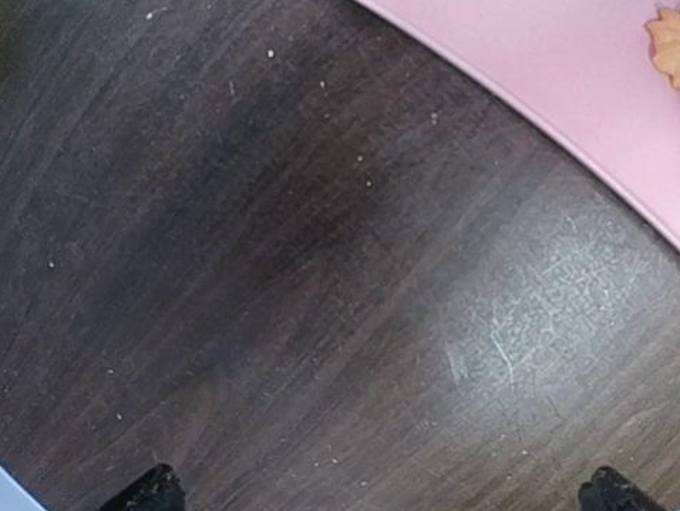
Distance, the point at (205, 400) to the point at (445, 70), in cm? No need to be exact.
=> 19 cm
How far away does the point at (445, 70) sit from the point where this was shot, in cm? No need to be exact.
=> 19 cm
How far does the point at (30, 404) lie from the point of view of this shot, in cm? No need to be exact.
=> 23 cm
